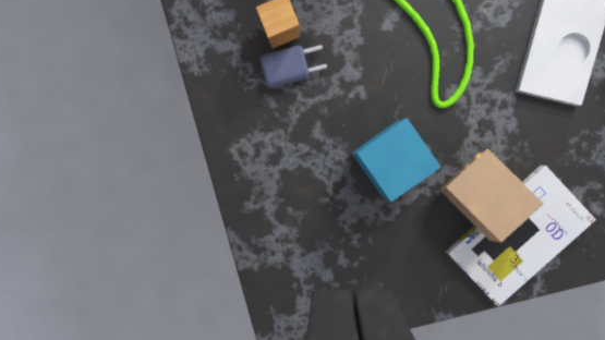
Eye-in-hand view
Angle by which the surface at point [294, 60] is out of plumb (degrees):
90 degrees
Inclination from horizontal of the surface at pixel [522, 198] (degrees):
11 degrees
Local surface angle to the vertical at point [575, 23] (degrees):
90 degrees
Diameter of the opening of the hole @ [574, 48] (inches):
1.2 in
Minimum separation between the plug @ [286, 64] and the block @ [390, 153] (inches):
3.3 in
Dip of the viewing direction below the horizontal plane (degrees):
88 degrees
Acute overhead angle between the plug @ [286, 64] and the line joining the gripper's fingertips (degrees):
14 degrees
